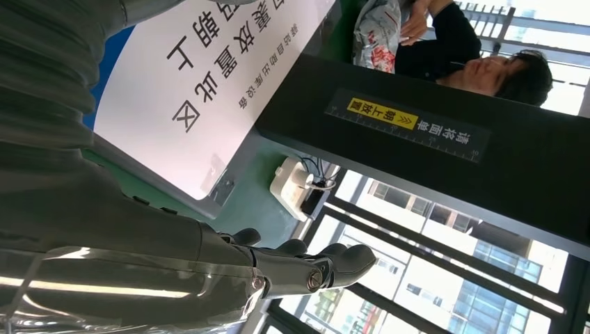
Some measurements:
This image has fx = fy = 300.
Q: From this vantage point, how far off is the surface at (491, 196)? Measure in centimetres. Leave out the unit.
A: 32.8
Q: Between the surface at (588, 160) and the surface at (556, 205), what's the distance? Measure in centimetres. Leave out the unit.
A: 6.0
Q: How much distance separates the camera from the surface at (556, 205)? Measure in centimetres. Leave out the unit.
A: 31.0
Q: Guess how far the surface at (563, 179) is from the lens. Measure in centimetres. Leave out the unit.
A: 31.5
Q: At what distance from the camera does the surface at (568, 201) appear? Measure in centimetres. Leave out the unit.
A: 30.8
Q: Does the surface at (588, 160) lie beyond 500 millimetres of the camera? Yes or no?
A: no
